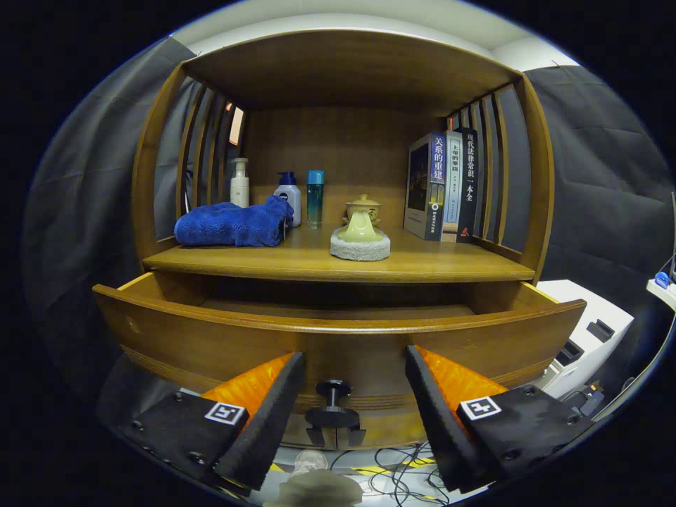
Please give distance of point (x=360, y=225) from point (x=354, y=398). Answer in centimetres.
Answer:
roughly 22.3 centimetres
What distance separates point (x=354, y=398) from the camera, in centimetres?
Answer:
Roughly 15.3 centimetres.
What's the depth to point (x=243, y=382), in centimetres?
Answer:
That's 9.7 centimetres.
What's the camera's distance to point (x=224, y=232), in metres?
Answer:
Around 0.306 metres.
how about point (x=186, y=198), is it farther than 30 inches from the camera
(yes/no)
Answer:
no
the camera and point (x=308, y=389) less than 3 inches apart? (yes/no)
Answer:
no
